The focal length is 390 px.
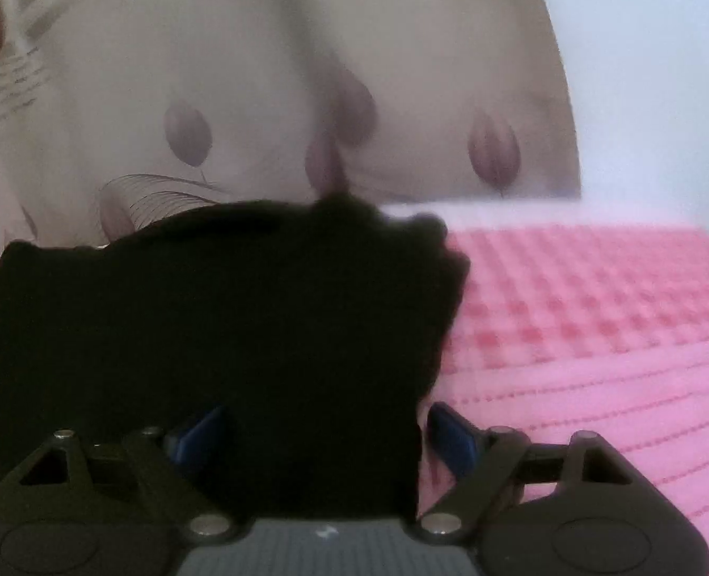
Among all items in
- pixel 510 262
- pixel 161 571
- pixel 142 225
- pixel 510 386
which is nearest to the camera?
pixel 161 571

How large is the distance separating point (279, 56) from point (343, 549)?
1.289 ft

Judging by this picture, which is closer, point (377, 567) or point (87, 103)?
point (377, 567)

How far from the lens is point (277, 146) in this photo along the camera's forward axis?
1.239 feet

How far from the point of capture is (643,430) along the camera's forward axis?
13.1 centimetres

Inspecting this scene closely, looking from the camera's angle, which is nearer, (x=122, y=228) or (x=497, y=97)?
(x=497, y=97)

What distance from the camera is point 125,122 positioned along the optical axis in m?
0.360

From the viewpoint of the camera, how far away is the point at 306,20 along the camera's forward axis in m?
0.295

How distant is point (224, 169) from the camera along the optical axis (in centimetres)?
39.2

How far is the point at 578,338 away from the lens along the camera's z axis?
193 mm

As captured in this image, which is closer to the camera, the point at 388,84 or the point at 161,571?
the point at 161,571

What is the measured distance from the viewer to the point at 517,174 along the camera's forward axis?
0.372 m

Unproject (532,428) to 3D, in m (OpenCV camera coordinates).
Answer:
(0.078, 0.059, 0.149)

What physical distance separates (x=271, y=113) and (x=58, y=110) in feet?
0.911

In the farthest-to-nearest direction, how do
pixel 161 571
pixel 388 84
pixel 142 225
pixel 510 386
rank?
1. pixel 142 225
2. pixel 388 84
3. pixel 510 386
4. pixel 161 571

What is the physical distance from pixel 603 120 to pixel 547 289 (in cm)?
25.4

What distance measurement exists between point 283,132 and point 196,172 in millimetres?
108

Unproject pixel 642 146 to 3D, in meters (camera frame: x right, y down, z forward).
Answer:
(0.336, -0.169, 0.341)

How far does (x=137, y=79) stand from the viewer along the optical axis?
1.099 ft

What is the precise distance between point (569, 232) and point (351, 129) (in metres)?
0.215

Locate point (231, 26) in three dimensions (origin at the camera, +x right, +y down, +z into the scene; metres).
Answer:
(-0.115, -0.263, 0.311)

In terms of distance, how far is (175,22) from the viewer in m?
0.304

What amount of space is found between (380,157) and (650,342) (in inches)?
10.86
